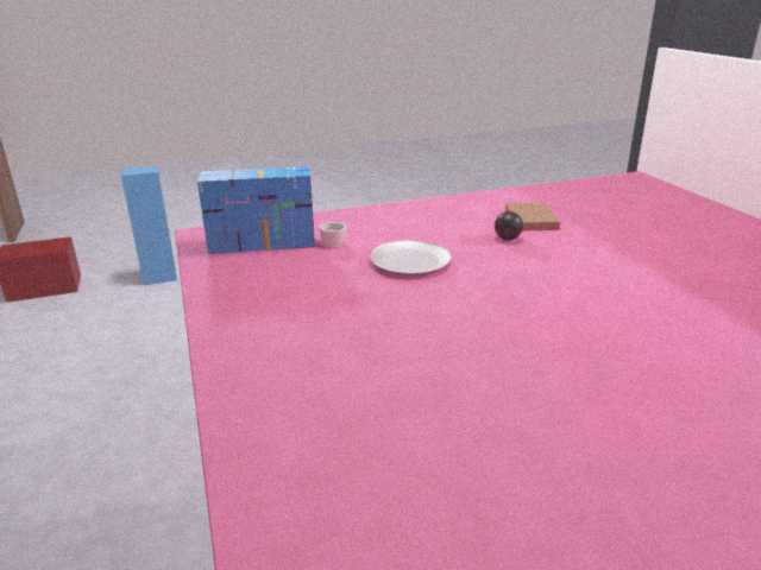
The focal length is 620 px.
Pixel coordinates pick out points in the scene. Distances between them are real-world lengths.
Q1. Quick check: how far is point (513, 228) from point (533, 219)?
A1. 11 cm

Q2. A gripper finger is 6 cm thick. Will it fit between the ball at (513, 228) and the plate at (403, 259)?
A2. Yes

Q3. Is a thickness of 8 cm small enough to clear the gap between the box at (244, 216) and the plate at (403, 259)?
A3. Yes

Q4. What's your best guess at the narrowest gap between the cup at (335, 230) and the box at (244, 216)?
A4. 1 cm

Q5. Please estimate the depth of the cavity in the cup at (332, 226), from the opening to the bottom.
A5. 3 cm

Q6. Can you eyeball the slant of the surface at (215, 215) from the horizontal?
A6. 90 degrees

